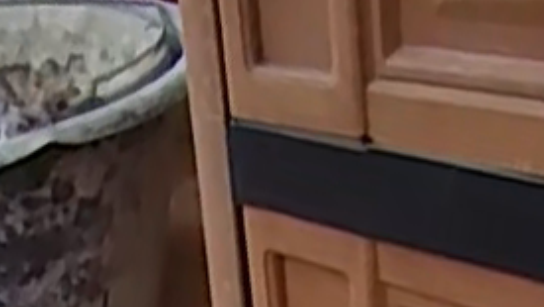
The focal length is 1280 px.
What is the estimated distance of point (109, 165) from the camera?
656mm

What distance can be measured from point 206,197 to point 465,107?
0.126 metres

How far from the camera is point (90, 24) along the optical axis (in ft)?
2.611

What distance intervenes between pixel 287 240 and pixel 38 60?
0.419 metres

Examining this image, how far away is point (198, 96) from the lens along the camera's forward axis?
451 millimetres

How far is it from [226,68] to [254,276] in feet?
0.256

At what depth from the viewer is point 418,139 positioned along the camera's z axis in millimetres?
385

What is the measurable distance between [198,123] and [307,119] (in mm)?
58

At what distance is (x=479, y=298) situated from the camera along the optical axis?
395 mm

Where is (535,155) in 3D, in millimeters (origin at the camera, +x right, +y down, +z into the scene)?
(72, 1, 360)

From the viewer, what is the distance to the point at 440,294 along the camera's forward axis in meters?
0.405

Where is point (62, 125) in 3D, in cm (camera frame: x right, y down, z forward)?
(-10.0, -1.3, 60.8)

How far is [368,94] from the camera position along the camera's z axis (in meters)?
0.394

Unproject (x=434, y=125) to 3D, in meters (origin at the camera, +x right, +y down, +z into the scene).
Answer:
(0.047, -0.008, 0.380)

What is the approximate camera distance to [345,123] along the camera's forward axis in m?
0.398

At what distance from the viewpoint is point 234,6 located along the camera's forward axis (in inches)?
16.29

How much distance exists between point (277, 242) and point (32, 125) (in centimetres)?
20.2
